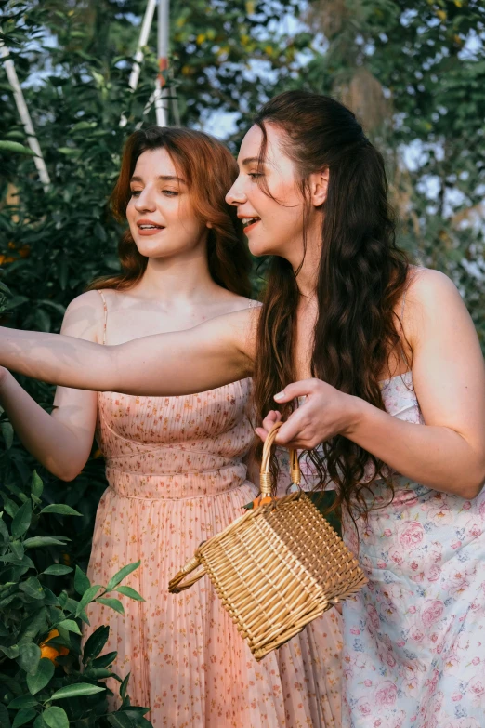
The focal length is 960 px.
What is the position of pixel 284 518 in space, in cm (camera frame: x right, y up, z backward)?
(7, -26, -163)

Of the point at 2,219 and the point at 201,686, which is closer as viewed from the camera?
the point at 201,686

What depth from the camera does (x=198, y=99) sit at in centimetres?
657

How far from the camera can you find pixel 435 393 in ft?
5.72

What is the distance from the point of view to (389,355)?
188 centimetres

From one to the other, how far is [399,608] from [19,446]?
3.78 feet

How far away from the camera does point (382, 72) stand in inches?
218

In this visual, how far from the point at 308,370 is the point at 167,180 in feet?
2.65

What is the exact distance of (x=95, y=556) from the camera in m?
2.37

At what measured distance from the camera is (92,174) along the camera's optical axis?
305 cm

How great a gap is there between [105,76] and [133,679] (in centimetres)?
297

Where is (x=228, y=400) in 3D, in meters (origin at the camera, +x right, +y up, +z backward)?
(-0.04, -0.09, -2.45)

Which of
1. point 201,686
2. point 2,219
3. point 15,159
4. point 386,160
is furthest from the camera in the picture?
point 386,160

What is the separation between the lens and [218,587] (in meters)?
1.55

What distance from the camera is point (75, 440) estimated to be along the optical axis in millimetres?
2275

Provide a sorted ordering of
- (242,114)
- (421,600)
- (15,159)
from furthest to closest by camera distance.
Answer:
1. (242,114)
2. (15,159)
3. (421,600)

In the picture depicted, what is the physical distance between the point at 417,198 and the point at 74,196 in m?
2.76

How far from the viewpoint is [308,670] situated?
7.74 feet

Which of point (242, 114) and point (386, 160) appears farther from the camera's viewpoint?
point (242, 114)

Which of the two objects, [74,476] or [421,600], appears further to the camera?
[74,476]

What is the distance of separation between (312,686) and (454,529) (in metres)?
0.73

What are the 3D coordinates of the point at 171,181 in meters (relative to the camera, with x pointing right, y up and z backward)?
(-0.19, 0.48, -2.56)

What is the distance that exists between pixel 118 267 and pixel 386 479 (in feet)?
4.28
